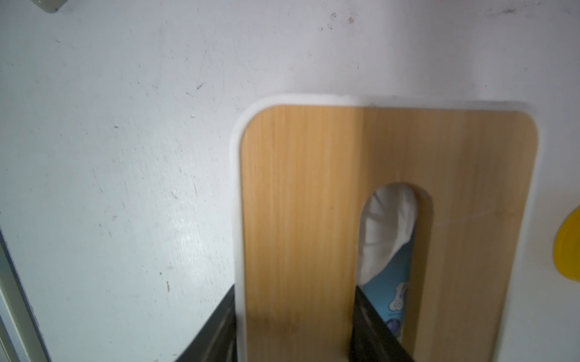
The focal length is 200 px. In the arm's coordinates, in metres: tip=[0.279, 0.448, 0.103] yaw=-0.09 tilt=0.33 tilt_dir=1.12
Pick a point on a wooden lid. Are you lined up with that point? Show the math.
Wooden lid: pixel (297, 187)
Where the gripper would land: (292, 295)
Gap right in the image ~ -0.001 m
Gap up in the image ~ 0.050 m
Image right, in the arm's axes = (cos(yaw), sin(yaw)) = (cos(-0.09), sin(-0.09)) = (0.996, -0.090)
Image up, in the arm's axes = (-sin(yaw), cos(yaw)) = (0.090, 0.996)
Move = gap right * image right + gap up * image up = -0.001 * (0.996, -0.090) + 0.050 * (0.090, 0.996) = (0.004, 0.050) m
Target = tip + move = (0.279, 0.448) + (0.004, 0.050) = (0.283, 0.498) m
Length of the move = sqrt(0.004**2 + 0.050**2) = 0.050 m
Lined up (within 0.02 m)? 0.050 >= 0.02, so no
